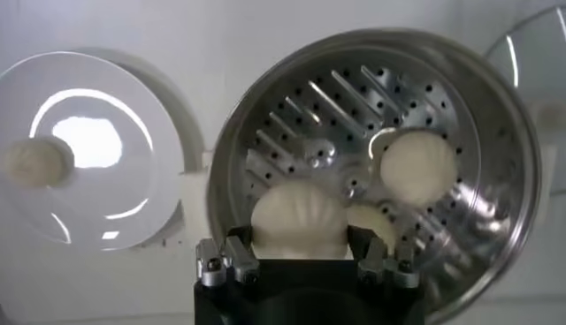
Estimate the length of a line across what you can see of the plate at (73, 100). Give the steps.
True size ≈ 32.1 cm
Edge pixels: (91, 56), (91, 248)
Size in the image = 248 − 56 = 192 px
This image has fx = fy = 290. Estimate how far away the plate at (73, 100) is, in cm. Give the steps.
Distance = focal length × true size ÷ size in the image = 290 × 32.1 ÷ 192 = 48.5 cm
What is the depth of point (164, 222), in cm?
46.9
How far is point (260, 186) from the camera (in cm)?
33.4
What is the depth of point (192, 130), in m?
0.457
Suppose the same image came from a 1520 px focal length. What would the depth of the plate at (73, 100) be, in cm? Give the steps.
Distance = focal length × true size ÷ size in the image = 1520 × 32.1 ÷ 192 = 254.1 cm
